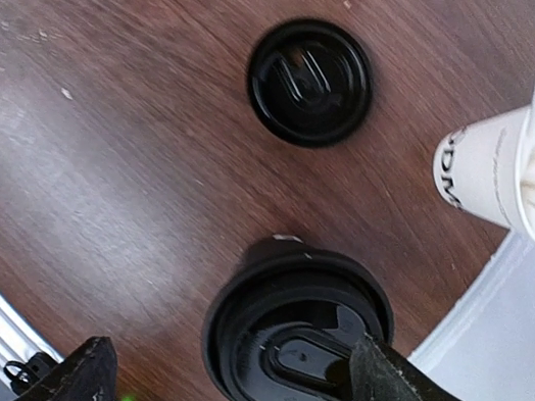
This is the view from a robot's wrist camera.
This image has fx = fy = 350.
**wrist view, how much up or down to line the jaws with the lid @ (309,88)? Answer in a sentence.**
In the gripper frame, the vertical correction needed to align with the lid @ (309,88) is 0.049 m up.

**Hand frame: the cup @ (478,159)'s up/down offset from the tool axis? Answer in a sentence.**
In the wrist view, the vertical jog that puts the tool tip in line with the cup @ (478,159) is 0.025 m up.

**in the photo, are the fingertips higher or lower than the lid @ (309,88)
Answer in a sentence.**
The fingertips are lower in the photo.

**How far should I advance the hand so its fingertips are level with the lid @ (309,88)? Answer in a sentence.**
The axial distance from the jaws to the lid @ (309,88) is 0.179 m.

